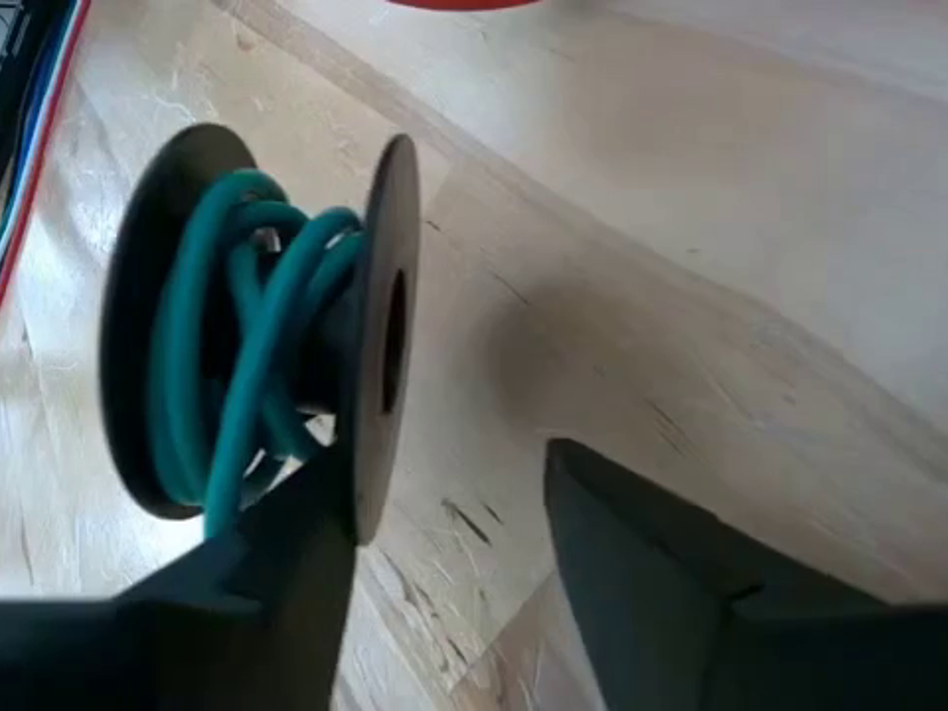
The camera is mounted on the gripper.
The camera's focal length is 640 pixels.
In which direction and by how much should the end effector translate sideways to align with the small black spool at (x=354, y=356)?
0.6 in left
